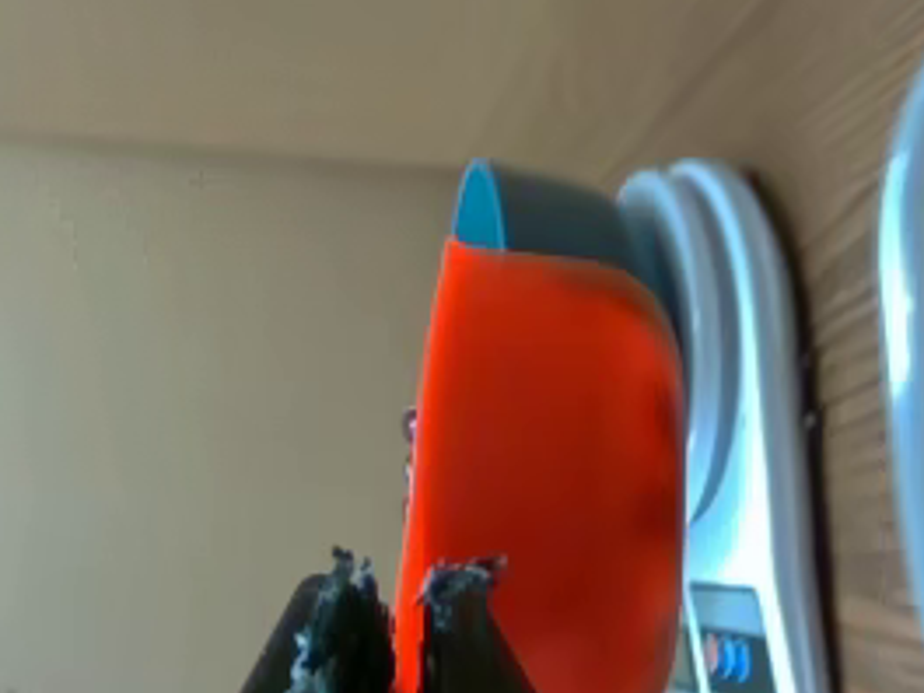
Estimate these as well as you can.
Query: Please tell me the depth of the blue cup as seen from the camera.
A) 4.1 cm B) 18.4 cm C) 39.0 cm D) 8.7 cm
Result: C
